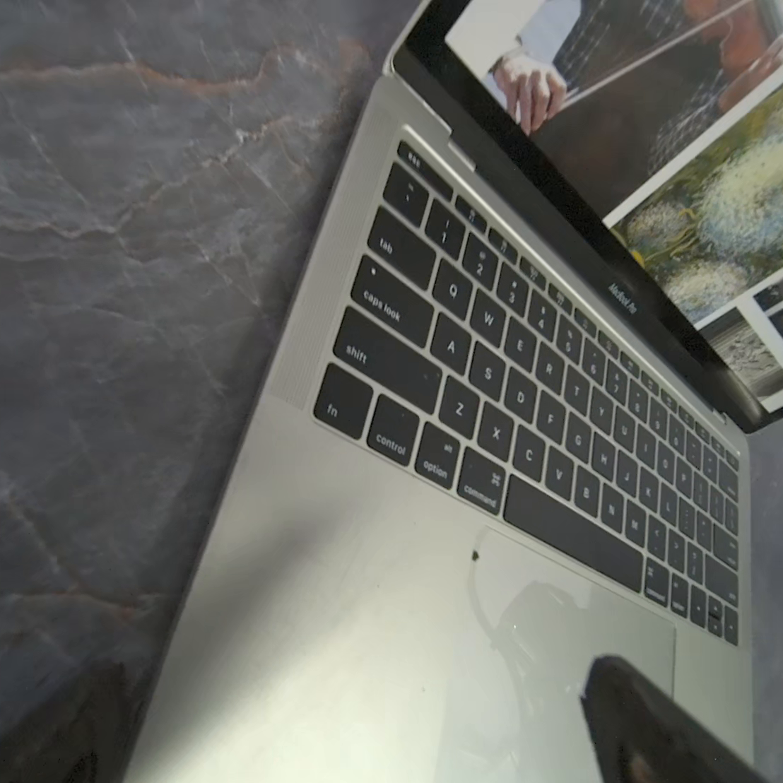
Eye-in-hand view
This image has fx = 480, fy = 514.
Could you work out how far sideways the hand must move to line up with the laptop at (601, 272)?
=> right 11.8 centimeters
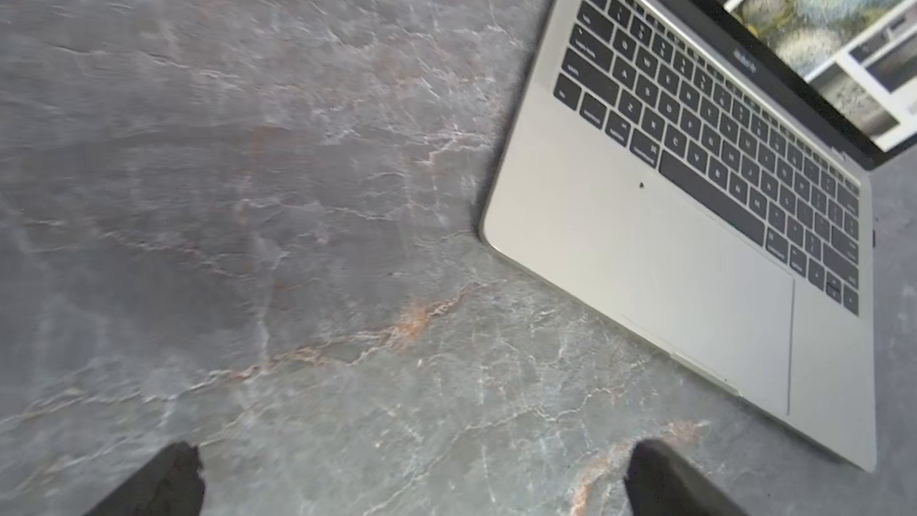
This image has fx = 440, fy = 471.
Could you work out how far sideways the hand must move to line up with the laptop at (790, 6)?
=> right 25.6 centimeters
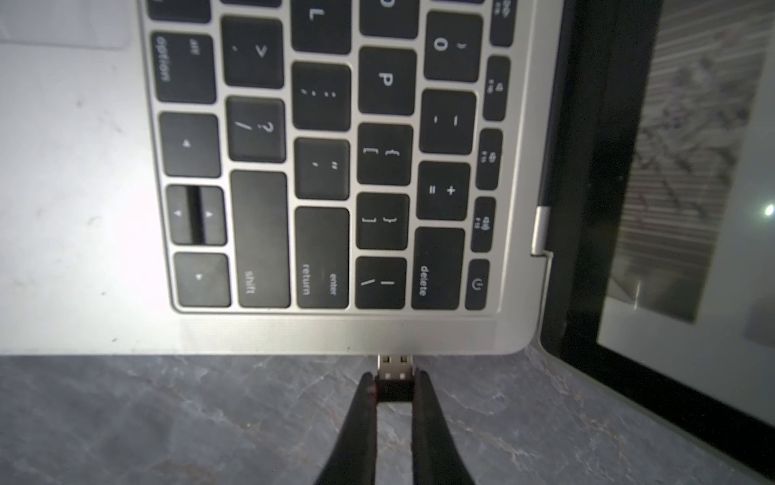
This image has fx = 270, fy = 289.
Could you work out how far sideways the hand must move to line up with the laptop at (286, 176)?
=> left 3.1 centimeters
